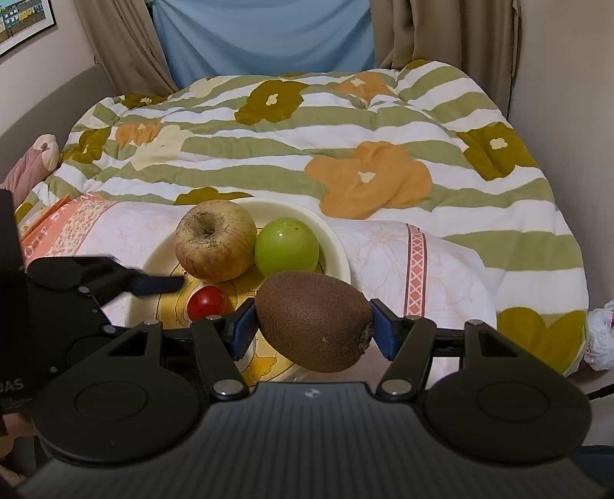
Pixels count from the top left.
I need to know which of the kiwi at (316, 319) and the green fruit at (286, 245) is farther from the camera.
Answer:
green fruit
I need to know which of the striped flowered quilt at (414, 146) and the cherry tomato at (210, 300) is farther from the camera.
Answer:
striped flowered quilt
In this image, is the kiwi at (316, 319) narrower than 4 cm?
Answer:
no
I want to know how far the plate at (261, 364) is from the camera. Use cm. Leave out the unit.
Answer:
20
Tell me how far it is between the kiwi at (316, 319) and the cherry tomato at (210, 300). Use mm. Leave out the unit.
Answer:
133
